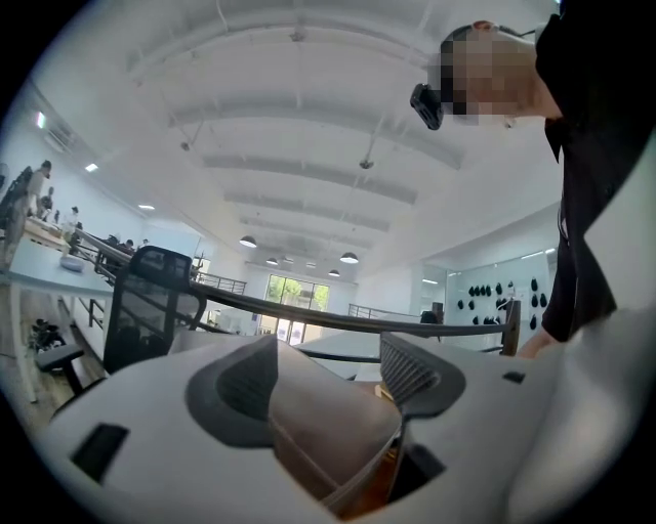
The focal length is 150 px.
| camera-to-point (243,318) distance | 6.72 m |
| camera-to-point (362,331) distance | 0.80 m |
| camera-to-point (229,321) distance | 6.45 m |
| camera-to-point (415,144) distance | 1.88 m |
